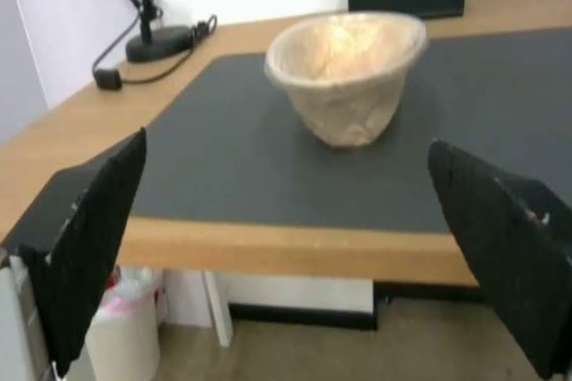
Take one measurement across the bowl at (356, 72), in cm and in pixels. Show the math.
True size ≈ 13.5 cm
Opposite edges: (277, 36), (401, 94)
Apparent size = √((401 − 277)² + (94 − 36)²) = 137 px
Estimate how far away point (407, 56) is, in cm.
29.8
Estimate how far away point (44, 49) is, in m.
1.03
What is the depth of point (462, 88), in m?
0.41
